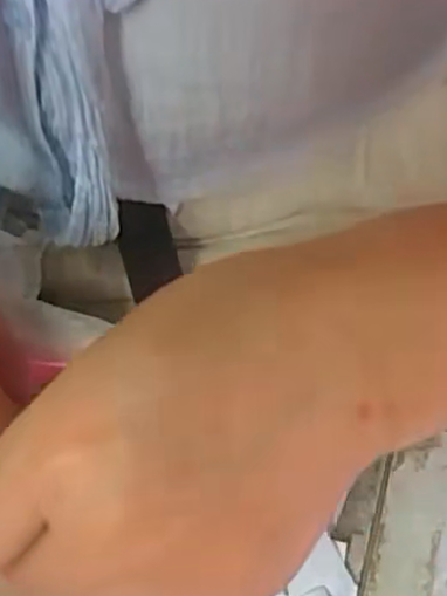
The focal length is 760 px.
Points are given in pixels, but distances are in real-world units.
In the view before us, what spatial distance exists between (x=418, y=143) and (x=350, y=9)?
0.543ft

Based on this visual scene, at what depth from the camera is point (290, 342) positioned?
17.9cm

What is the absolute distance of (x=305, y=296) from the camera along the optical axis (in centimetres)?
18.4

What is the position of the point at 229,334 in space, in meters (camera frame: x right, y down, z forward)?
(0.002, 0.009, 0.179)

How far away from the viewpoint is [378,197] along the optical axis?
0.381m

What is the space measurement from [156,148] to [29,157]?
0.195 feet

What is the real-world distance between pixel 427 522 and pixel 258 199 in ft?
0.538

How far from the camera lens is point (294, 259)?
7.52 inches

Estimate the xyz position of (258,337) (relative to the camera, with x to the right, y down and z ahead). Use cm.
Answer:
(0.8, 1.0, 17.8)

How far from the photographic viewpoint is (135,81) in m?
0.251

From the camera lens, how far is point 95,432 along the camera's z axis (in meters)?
0.166

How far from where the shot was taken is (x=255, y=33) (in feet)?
0.735

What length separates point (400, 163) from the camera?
0.380 metres

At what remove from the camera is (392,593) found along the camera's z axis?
0.837 ft

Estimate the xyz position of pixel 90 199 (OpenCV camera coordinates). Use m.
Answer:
(-0.046, -0.034, 0.292)

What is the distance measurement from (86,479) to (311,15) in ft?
0.460

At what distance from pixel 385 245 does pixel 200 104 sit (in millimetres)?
92

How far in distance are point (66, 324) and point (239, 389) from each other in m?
0.109
